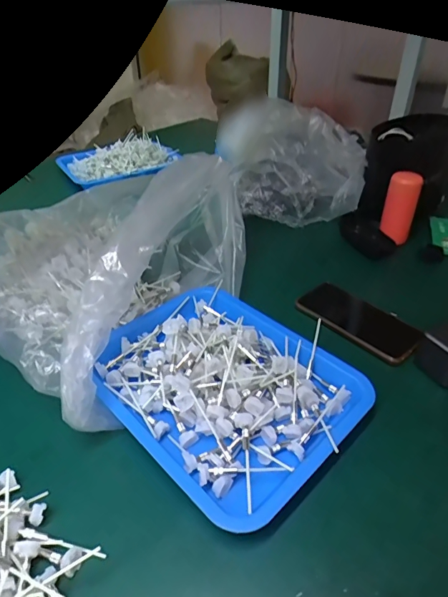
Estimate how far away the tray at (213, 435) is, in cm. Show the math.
Endpoints: (116, 328), (297, 492)
Actual span ≈ 27.2 cm
Span in the image = √((297 - 116)² + (492 - 328)²) = 244 px
Focal length ≈ 410 px
Depth = focal length · actual span / span in the image = 410 · 27.2 / 244 = 45.7 cm
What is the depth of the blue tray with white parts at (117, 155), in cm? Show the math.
Endpoints: (74, 183), (170, 147)
Actual span ≈ 25.5 cm
Span in the image = √((170 - 74)² + (183 - 147)²) = 103 px
Depth = focal length · actual span / span in the image = 410 · 25.5 / 103 = 101.5 cm
